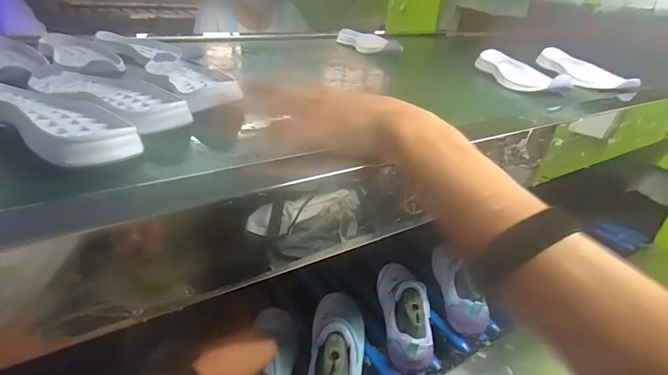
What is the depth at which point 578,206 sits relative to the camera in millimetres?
934

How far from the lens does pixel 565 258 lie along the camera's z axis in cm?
20.0

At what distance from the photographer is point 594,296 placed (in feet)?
0.617

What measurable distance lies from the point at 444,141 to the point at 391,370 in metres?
0.425

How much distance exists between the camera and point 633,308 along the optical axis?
0.591ft

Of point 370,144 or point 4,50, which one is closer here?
point 370,144

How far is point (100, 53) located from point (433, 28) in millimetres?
968

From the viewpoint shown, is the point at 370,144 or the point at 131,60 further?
the point at 131,60

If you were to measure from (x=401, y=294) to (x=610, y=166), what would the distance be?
63.8 centimetres

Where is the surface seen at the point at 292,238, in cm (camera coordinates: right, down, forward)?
(-6.8, 8.3, 61.6)

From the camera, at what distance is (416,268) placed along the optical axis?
753 millimetres

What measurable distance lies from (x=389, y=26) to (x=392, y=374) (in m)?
1.176

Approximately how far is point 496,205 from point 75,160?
0.292 metres

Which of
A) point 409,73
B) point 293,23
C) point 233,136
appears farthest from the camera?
point 293,23

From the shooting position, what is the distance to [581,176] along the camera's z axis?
0.919m

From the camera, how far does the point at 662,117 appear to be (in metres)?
0.763

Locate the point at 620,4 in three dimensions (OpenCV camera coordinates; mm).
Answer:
(598, -384, 791)

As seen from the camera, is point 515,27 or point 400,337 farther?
point 515,27

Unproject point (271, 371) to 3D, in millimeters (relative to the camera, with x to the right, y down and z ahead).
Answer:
(-78, 231, 474)

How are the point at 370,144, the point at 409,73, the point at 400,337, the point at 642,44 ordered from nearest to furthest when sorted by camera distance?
the point at 370,144 < the point at 400,337 < the point at 642,44 < the point at 409,73

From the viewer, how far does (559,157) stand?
897 mm

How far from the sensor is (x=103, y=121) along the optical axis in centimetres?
35.0

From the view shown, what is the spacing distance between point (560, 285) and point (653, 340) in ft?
0.136
